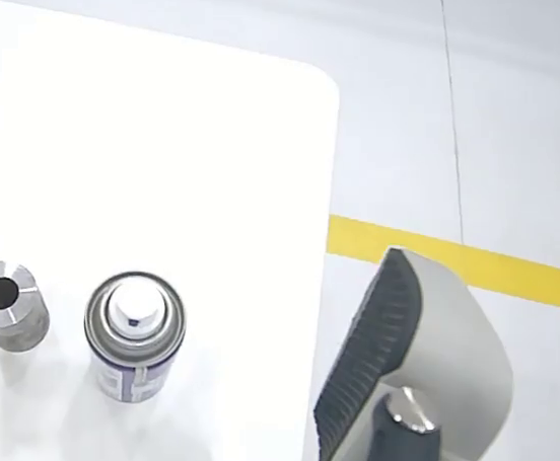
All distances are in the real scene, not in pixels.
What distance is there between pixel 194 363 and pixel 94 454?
76mm

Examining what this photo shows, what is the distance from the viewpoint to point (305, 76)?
41.9 centimetres

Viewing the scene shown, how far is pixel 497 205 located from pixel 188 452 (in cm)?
113.3

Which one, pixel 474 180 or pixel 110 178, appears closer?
pixel 110 178

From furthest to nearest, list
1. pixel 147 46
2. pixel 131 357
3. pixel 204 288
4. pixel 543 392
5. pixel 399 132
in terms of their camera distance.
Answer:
pixel 399 132 > pixel 543 392 > pixel 147 46 > pixel 204 288 > pixel 131 357

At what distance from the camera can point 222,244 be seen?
332 millimetres

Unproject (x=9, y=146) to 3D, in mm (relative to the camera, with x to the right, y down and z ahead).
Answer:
(-192, -58, 318)

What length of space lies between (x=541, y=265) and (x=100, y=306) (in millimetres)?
1180

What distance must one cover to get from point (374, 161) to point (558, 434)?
2.081ft

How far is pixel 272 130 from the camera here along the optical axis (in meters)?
0.386

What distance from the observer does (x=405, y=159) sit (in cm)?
124.7

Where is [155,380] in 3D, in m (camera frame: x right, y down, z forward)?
(-0.062, 0.079, 0.239)

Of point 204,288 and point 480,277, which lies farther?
point 480,277

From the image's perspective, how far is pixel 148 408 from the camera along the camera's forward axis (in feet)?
0.896

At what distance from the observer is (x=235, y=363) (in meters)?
0.300

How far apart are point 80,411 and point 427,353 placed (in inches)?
9.25

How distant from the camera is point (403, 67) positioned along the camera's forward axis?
140.4 centimetres

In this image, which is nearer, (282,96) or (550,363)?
(282,96)

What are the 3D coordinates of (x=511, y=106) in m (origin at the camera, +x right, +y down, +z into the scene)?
(0.588, -0.311, 1.431)

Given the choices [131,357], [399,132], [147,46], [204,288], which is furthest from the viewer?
[399,132]

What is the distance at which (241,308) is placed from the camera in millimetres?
316

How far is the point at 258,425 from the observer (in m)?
0.288

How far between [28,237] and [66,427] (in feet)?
0.399
